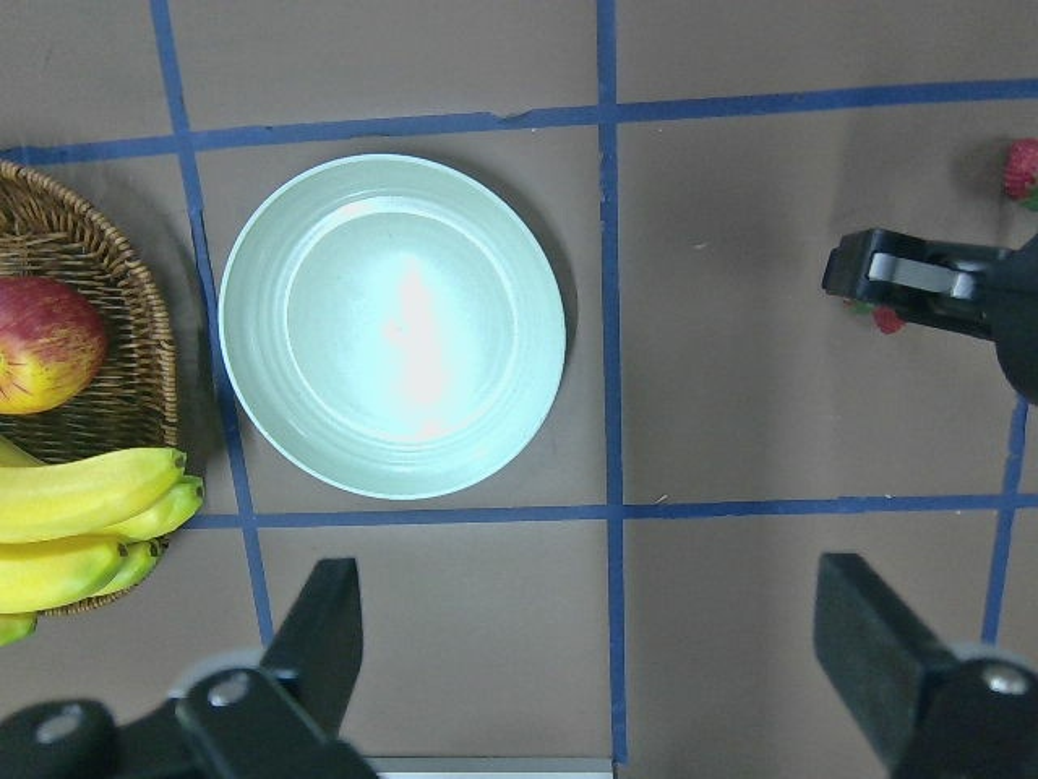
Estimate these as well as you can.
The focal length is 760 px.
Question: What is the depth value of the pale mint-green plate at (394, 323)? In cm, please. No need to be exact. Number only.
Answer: 44

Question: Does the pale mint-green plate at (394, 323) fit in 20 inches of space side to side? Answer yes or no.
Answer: Yes.

